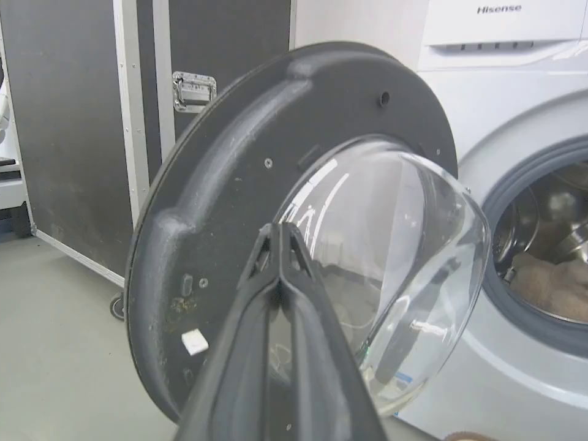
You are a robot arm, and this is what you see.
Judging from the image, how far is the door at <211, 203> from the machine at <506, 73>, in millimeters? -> approx. 478 millimeters
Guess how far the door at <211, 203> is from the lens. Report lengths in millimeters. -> approx. 214 millimeters
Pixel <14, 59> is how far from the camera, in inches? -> approx. 40.2 inches
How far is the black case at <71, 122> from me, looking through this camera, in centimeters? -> approx. 86.8 centimeters
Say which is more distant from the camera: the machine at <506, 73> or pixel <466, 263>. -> the machine at <506, 73>
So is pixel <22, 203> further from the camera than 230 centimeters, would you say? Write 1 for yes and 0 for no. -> 0
